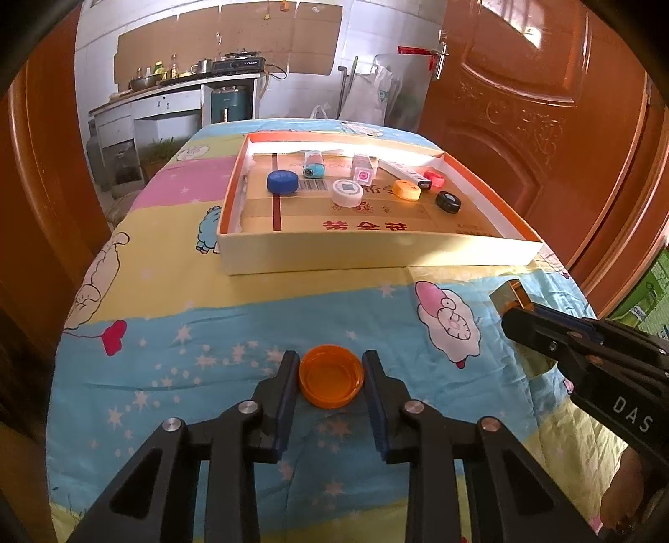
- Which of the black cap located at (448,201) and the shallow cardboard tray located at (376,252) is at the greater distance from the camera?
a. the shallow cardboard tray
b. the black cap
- b. the black cap
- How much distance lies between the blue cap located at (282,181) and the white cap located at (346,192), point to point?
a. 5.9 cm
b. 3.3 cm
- a. 5.9 cm
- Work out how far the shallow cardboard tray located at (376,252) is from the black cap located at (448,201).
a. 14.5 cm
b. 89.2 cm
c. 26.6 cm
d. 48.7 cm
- a. 14.5 cm
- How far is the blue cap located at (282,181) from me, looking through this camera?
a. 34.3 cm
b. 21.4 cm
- b. 21.4 cm
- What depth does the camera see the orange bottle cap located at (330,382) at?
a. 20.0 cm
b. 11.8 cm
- b. 11.8 cm
